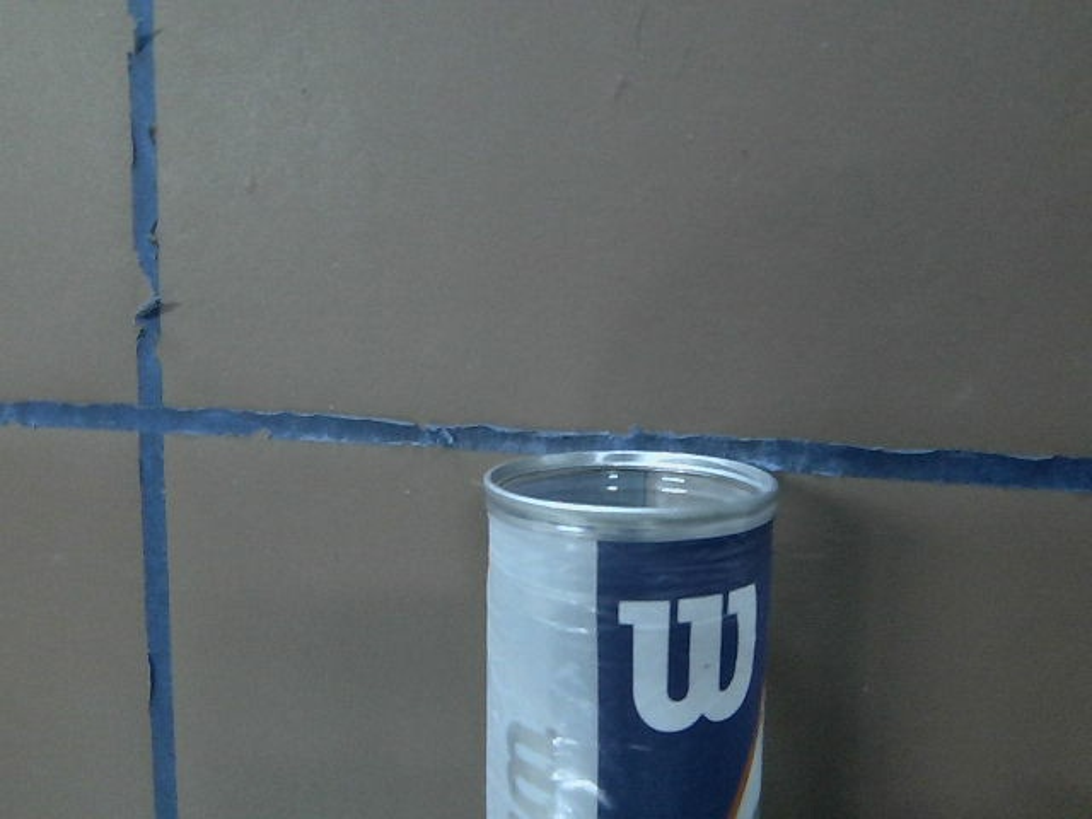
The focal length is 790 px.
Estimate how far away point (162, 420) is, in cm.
28.3
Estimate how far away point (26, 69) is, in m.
0.281
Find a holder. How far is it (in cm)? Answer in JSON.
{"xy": [628, 638], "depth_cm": 17.6}
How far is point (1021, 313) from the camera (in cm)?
21.8
